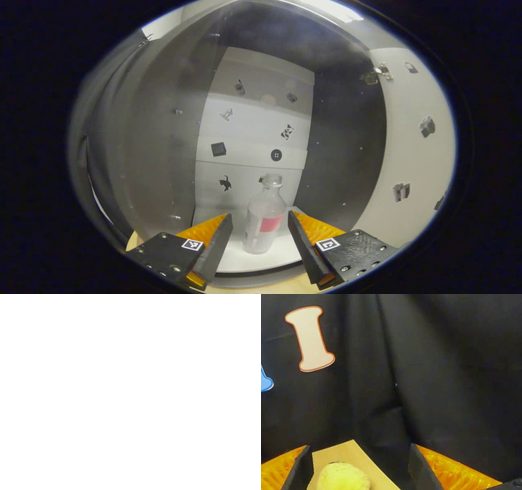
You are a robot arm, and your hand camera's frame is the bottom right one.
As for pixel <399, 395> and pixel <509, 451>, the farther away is pixel <399, 395>.
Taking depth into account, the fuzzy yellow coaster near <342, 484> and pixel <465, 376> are 23.2 in apart.
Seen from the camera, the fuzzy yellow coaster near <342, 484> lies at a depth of 18.9 in.
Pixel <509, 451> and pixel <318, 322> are 40.8 in apart.
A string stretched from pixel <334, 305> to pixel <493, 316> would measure 26.7 in.
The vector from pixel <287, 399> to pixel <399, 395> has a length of 19.6 in.
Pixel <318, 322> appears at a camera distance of 30.7 in.
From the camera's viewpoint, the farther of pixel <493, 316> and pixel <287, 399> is pixel <287, 399>.
